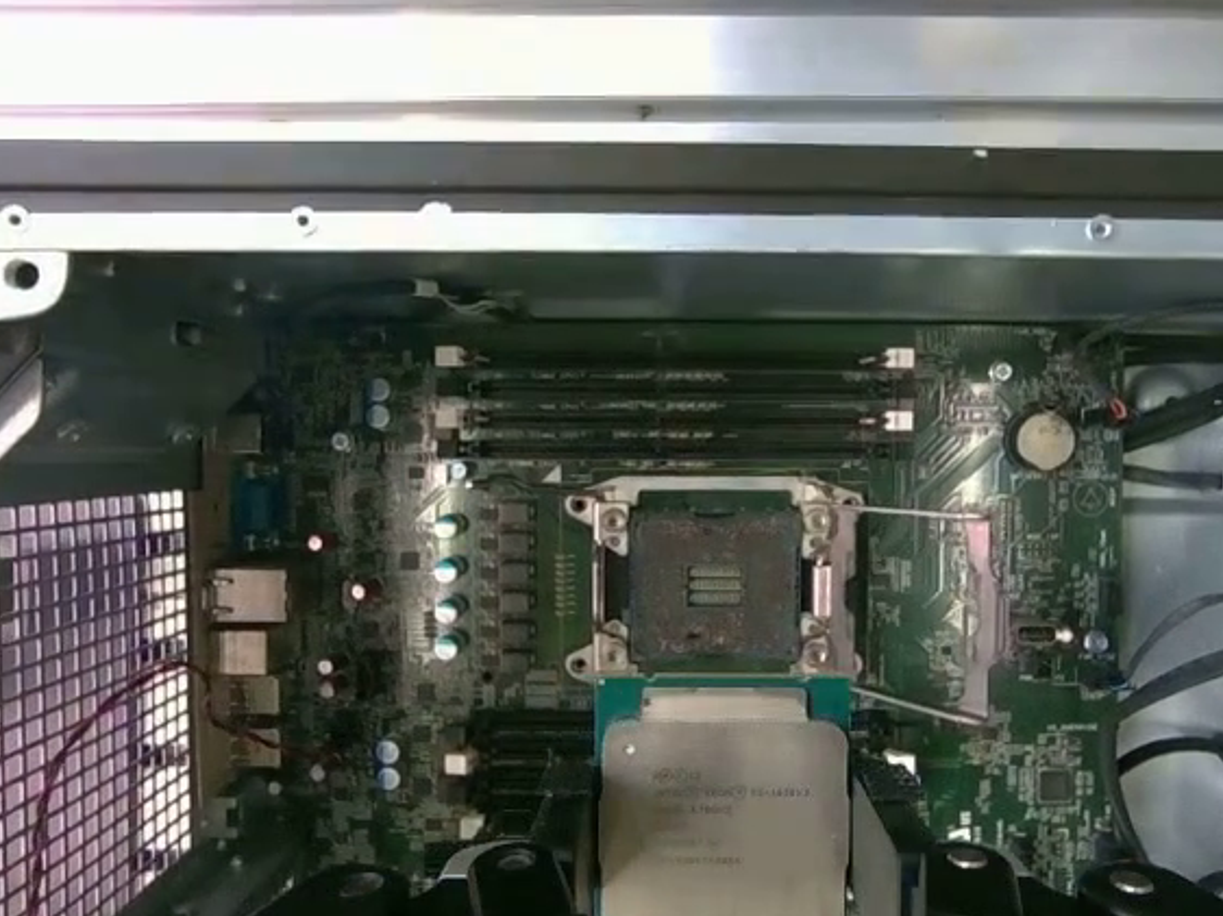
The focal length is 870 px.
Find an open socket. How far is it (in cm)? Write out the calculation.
Location: (708, 586)
Endpoints: (593, 577), (851, 577)
Size in the image = 851 - 593 = 258 px
Real size ≈ 8.8 cm
Distance from the camera = focal length * real size / size in the image = 870 * 8.8 / 258 = 29.7 cm
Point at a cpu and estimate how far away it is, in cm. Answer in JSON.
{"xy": [723, 823], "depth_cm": 15.0}
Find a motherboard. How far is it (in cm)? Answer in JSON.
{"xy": [373, 651], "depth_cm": 30.2}
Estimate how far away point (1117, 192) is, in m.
0.150
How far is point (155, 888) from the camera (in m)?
0.245
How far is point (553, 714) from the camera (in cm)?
30.2
